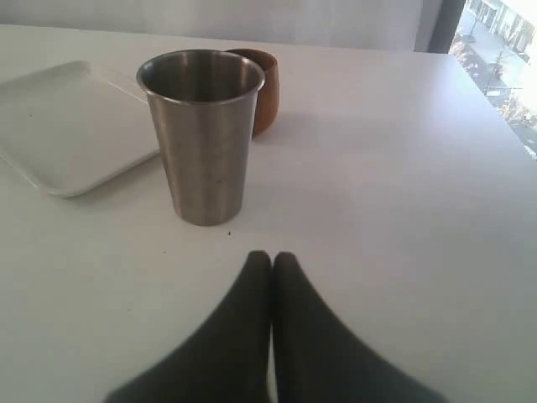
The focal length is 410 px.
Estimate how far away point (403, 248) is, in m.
0.337
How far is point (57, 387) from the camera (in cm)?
23.7
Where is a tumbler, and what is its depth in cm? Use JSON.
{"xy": [202, 134], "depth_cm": 27.5}
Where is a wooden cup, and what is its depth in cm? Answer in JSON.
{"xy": [268, 94], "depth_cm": 43.5}
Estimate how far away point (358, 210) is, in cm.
37.2
